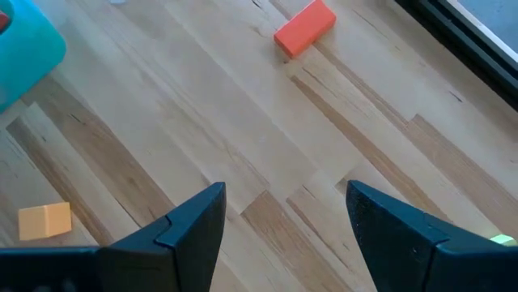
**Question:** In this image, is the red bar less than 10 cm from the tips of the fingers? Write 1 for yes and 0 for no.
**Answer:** 0

